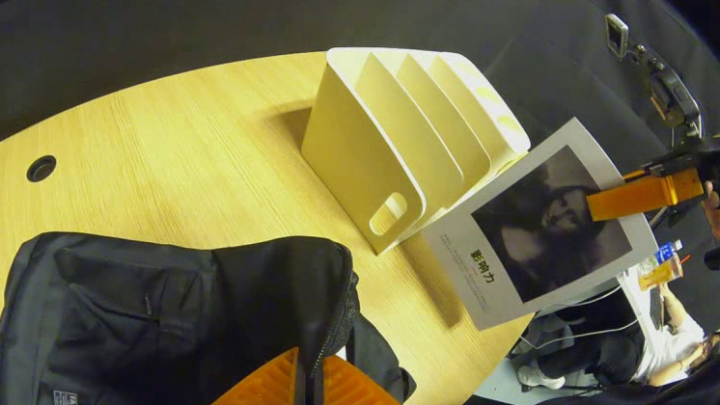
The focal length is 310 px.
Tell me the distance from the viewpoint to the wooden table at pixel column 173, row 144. Looks like 41 cm.
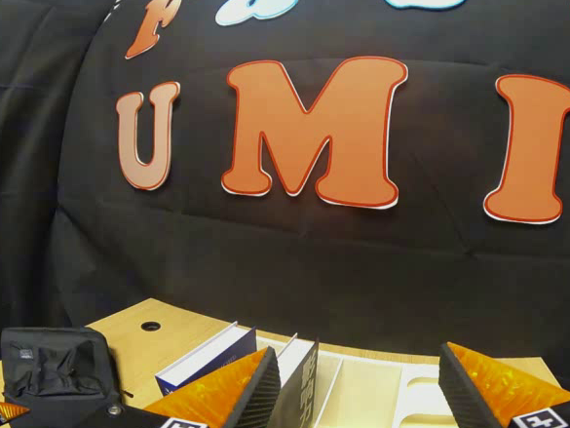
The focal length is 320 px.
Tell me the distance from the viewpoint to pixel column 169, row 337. Looks like 69 cm.
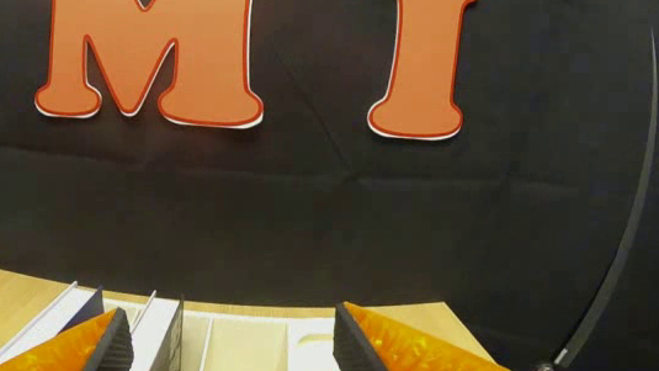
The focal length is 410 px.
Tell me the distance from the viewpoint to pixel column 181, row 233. Looks like 60 cm.
